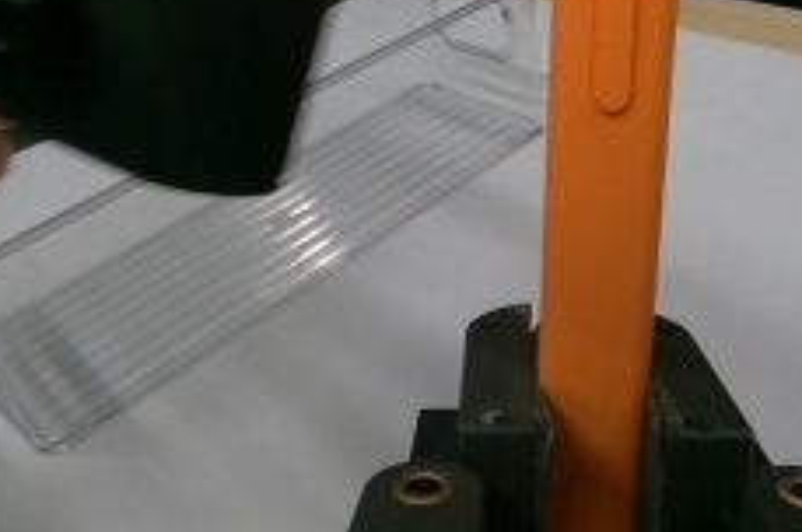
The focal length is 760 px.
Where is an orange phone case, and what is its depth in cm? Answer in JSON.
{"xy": [611, 222], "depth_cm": 7.4}
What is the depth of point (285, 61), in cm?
6.4
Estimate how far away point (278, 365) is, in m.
0.269
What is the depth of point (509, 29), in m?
0.351
